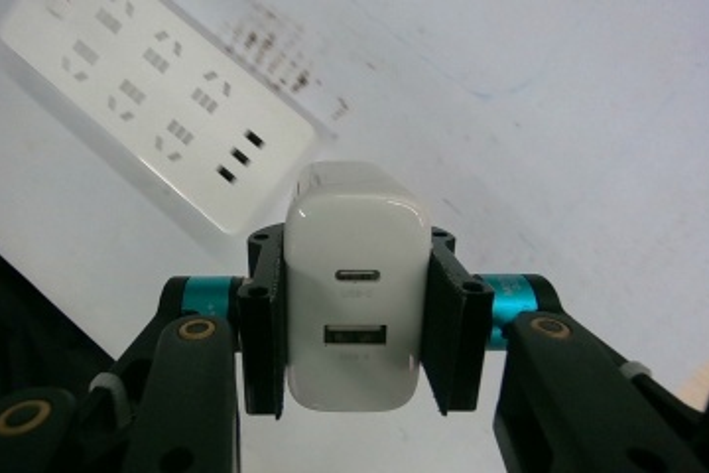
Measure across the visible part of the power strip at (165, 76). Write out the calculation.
True size ~ 8.6 cm
Edge pixels: (114, 137), (202, 33)
Apparent size = sqrt((202 - 114)**2 + (137 - 33)**2) = 136 px
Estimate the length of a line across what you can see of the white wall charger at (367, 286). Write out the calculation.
True size ~ 2.9 cm
Edge pixels: (288, 286), (424, 286)
Apparent size = 424 - 288 = 136 px
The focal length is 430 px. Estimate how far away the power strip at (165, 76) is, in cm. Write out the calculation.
Depth = focal length * true size / apparent size = 430 * 8.6 / 136 = 27.2 cm
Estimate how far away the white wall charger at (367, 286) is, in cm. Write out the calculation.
Depth = focal length * true size / apparent size = 430 * 2.9 / 136 = 9.2 cm
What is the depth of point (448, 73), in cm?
27.4
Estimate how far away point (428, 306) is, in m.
0.093
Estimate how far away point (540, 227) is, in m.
0.269
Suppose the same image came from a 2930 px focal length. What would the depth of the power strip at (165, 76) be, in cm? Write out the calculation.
Depth = focal length * true size / apparent size = 2930 * 8.6 / 136 = 185.3 cm
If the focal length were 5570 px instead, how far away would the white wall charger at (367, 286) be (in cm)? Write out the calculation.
Depth = focal length * true size / apparent size = 5570 * 2.9 / 136 = 118.8 cm
